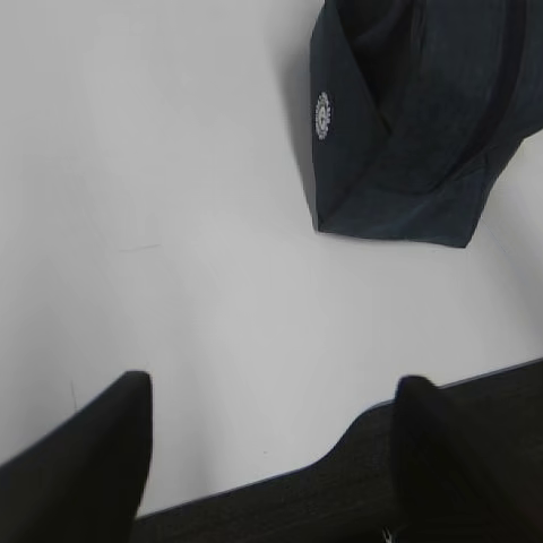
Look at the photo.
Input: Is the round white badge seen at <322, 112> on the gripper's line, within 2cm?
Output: no
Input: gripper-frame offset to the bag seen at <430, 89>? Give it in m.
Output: right 0.087m / up 0.049m / forward 0.219m
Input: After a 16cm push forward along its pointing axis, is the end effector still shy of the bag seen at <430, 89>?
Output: yes
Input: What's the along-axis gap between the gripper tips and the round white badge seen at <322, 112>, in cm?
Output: ~33.3cm
